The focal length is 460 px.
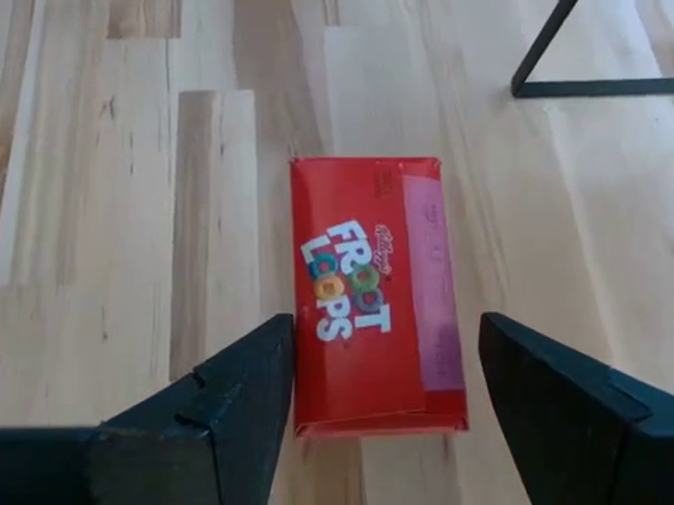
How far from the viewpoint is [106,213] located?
0.24 metres

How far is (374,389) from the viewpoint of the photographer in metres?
0.10

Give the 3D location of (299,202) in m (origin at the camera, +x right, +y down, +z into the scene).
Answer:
(-0.009, -0.013, 0.116)

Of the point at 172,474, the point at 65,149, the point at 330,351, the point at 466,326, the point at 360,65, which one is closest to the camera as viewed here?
the point at 172,474

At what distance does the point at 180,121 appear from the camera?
0.26 m

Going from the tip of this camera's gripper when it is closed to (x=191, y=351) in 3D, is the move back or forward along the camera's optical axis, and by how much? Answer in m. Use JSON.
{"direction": "forward", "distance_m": 0.114}

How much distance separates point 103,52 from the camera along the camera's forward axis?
277 millimetres

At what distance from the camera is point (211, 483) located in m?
0.06

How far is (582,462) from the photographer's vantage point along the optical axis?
65 mm

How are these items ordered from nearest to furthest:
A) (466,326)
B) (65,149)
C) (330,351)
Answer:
1. (330,351)
2. (466,326)
3. (65,149)

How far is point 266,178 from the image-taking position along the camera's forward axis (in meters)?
0.26

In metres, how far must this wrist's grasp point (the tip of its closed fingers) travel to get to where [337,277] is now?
0.02

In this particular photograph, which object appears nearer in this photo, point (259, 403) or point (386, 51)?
point (259, 403)

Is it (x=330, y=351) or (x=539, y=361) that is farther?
(x=330, y=351)

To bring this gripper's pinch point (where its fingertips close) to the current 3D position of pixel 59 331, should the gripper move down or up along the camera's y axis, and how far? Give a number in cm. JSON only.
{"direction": "down", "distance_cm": 2.0}

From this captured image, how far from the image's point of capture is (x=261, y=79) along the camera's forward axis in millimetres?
276

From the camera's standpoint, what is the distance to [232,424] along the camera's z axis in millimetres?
68

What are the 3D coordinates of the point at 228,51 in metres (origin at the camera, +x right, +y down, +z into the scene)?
(-0.067, -0.124, 0.282)

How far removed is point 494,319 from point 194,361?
0.16 meters

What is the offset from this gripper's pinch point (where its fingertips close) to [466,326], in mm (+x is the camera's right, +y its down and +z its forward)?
(53, 19, 124)

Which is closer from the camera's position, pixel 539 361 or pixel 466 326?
pixel 539 361

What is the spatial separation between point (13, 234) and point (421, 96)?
0.24 metres

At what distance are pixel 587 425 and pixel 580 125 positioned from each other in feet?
0.87

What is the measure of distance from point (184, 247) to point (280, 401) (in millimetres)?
166

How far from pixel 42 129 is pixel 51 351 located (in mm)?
125

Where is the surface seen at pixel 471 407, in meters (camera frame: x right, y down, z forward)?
(0.065, 0.076, 0.220)
